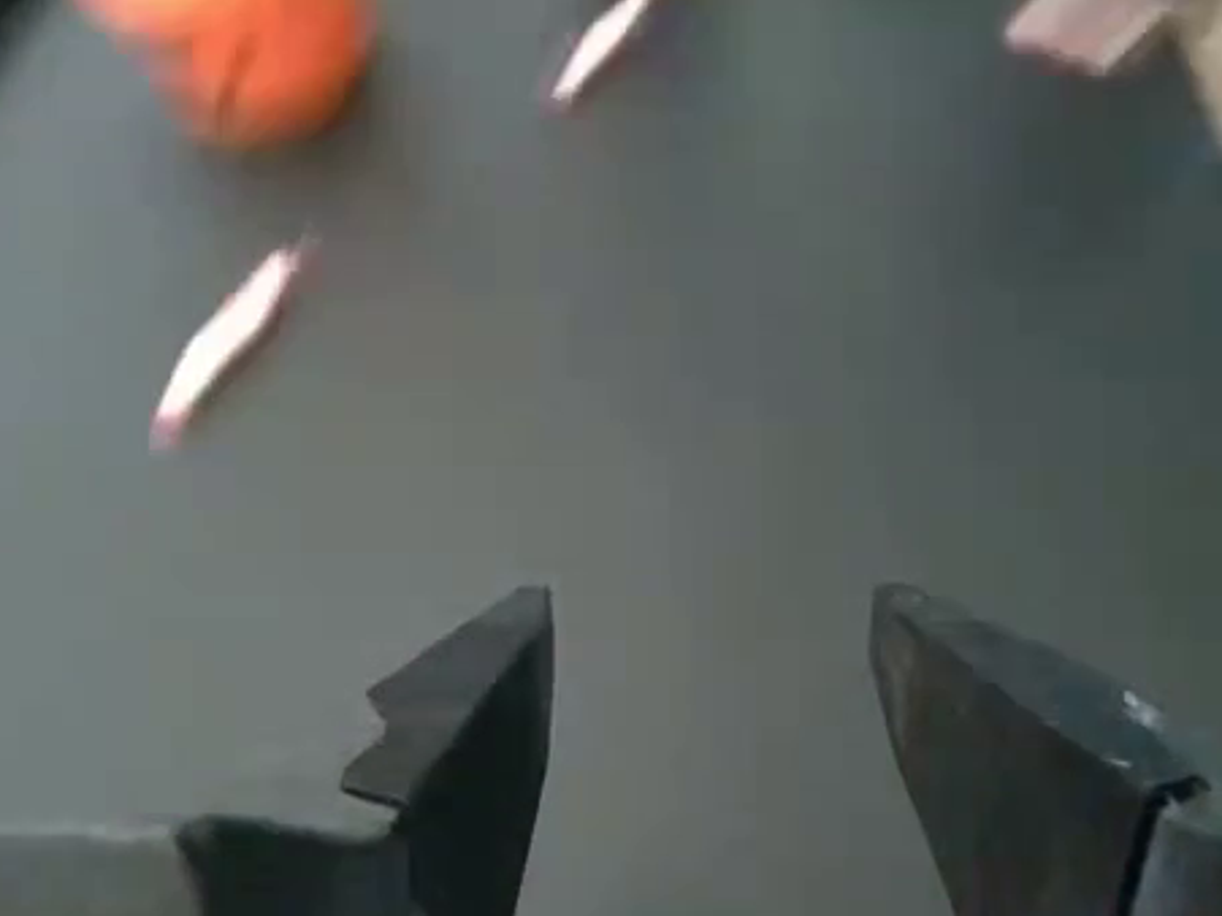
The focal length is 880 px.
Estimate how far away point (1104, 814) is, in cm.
6.2
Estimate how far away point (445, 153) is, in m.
0.441
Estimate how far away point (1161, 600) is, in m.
0.326
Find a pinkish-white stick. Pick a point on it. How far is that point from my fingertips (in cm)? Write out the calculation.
Where the fingertips would meet: at (713, 639), depth ≈ 11.0 cm
Pinkish-white stick: at (237, 326), depth ≈ 38.2 cm
Ahead = object depth - fingertip depth = 38.2 - 11.0 = 27.2 cm
Right of the fingertips ≈ -18.3 cm
Down from the fingertips ≈ -8.8 cm
Total distance = sqrt(ahead^2 + right^2 + down^2) = sqrt(27.2^2 + (-18.3)^2 + (-8.8)^2) = 33.9 cm
